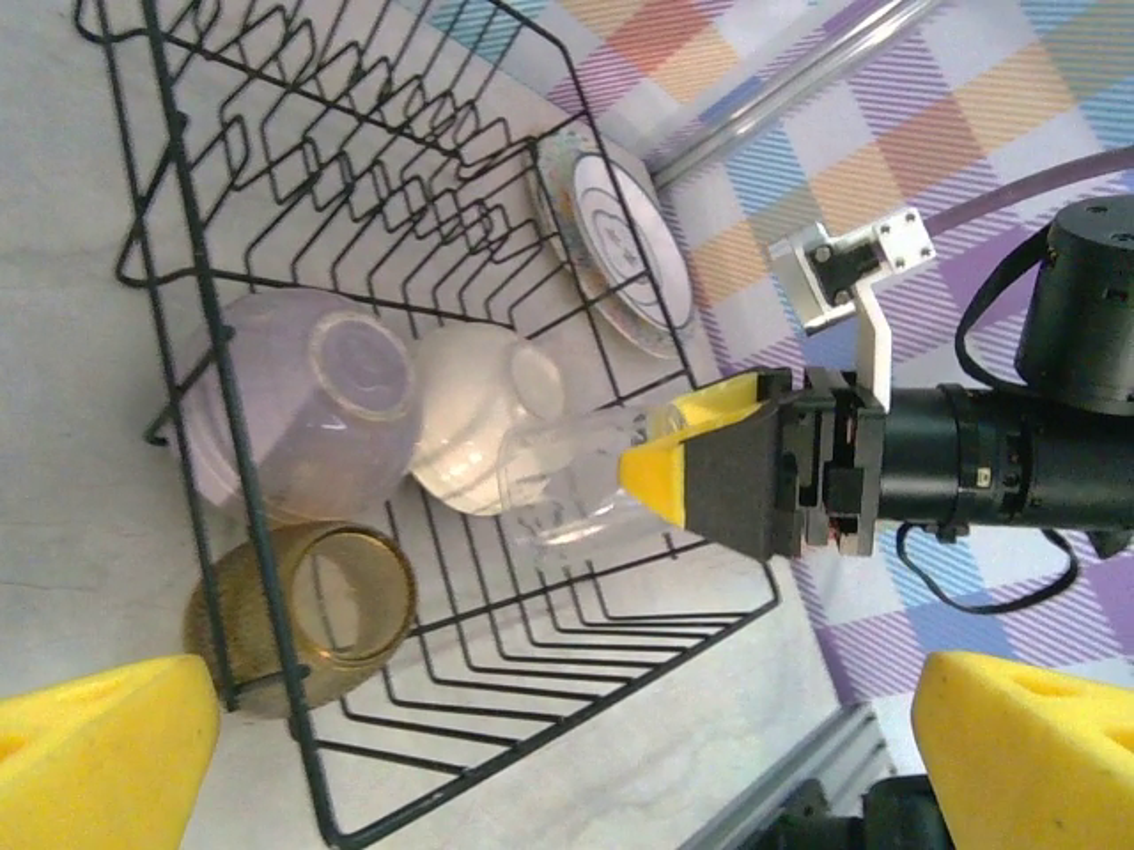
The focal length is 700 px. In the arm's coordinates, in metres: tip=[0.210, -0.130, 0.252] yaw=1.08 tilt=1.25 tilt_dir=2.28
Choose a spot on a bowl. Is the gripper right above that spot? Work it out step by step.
Bowl: pixel (489, 381)
Spot straight below the gripper: (12, 835)
Gap right in the picture ≈ 0.110 m
Gap up in the picture ≈ 0.205 m
Picture right, in the arm's axes = (cos(yaw), sin(yaw)) = (cos(1.08), sin(1.08)) = (0.471, 0.882)
Picture up, in the arm's axes = (-sin(yaw), cos(yaw)) = (-0.882, 0.471)
Move = gap right × picture right + gap up × picture up = 0.110 × (0.471, 0.882) + 0.205 × (-0.882, 0.471) = (-0.129, 0.194) m
Goal = tip + move = (0.210, -0.130) + (-0.129, 0.194) = (0.081, 0.064) m
Distance to move = √((-0.129)² + 0.194²) = 0.233 m
Lined up (within 0.02 m)? 0.233 ≥ 0.02, so no
